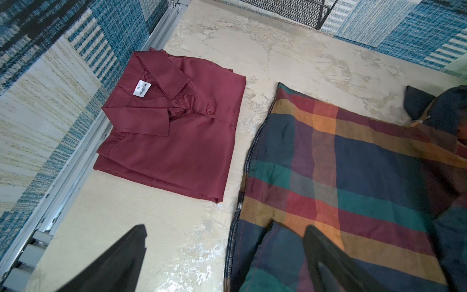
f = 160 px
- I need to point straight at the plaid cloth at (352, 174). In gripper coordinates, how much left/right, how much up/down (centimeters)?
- right by 26.0cm, then down by 11.4cm
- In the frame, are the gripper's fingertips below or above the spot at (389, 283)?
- above
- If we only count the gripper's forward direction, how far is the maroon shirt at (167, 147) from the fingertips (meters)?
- approximately 0.194m
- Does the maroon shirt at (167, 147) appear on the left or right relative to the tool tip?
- left
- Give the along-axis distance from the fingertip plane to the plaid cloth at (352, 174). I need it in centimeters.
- approximately 19.8cm
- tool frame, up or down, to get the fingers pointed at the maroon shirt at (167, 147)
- down
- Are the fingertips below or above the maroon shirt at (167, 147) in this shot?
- below
